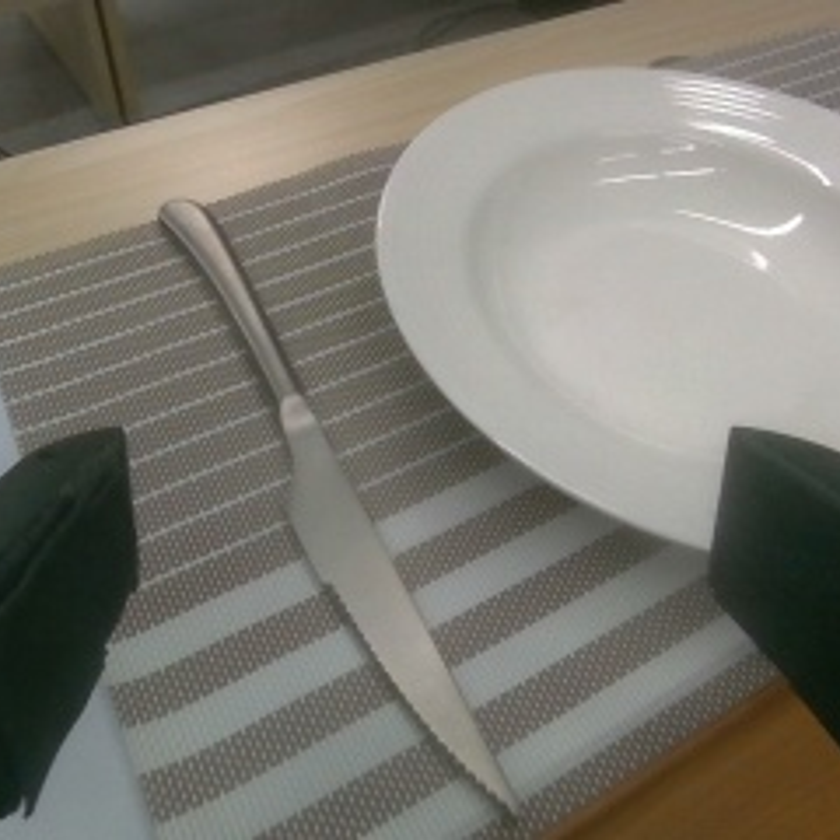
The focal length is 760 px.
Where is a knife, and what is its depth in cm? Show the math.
Location: (344, 526)
Edge pixels: (294, 532), (359, 498)
Size in pixels = √((359 − 294)² + (532 − 498)²) = 73 px
Actual size ≈ 2.1 cm
Distance = focal length × actual size / size in pixels = 760 × 2.1 / 73 = 21.9 cm
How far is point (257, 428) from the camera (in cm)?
23.2
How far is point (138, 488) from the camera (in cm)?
21.9
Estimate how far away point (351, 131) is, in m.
0.354
